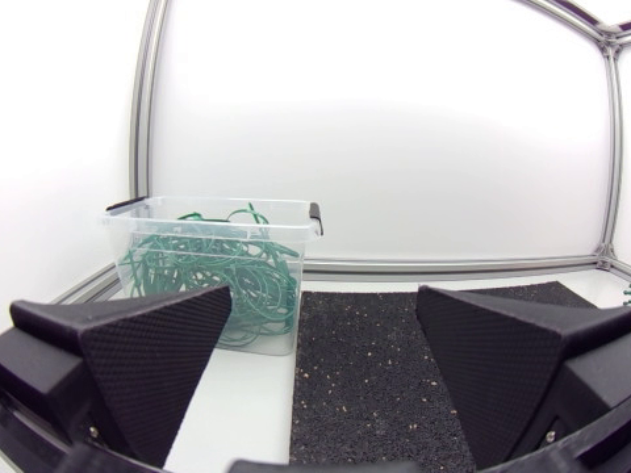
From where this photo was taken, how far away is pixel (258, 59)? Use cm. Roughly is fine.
53 cm

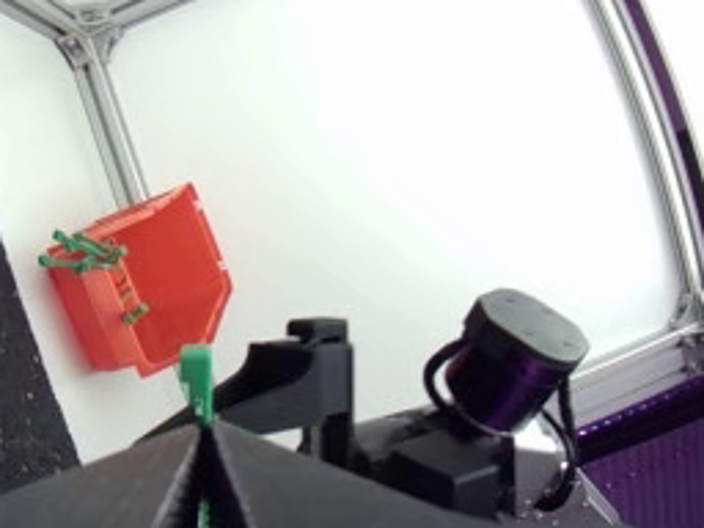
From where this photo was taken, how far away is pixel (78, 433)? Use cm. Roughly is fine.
50 cm

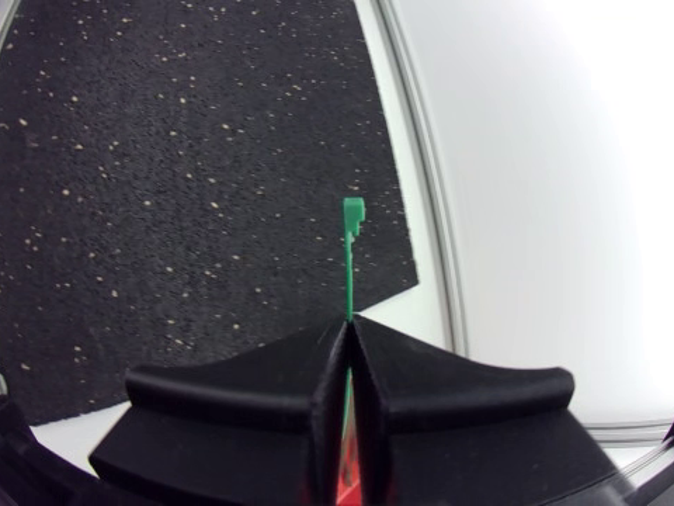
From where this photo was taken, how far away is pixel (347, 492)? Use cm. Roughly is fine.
39 cm

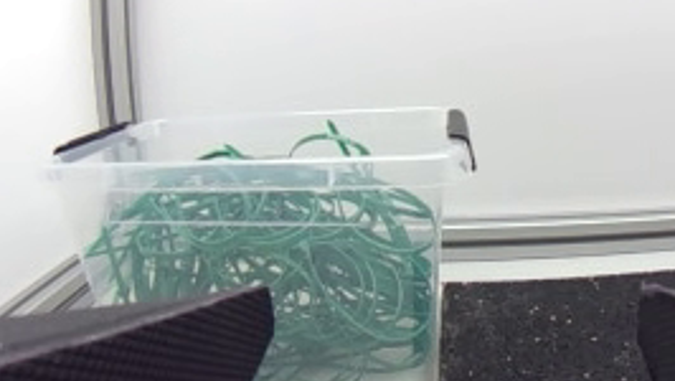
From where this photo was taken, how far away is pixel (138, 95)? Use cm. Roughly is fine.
66 cm

